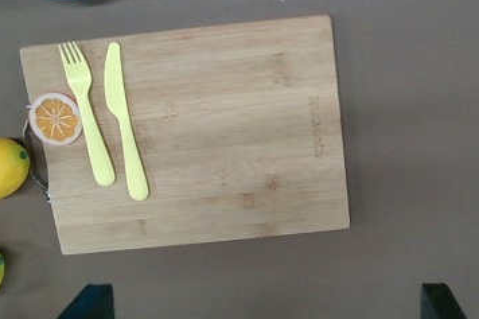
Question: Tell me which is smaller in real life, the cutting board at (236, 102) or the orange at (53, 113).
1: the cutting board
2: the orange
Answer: 2

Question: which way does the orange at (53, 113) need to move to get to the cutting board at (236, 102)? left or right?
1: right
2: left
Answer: 1

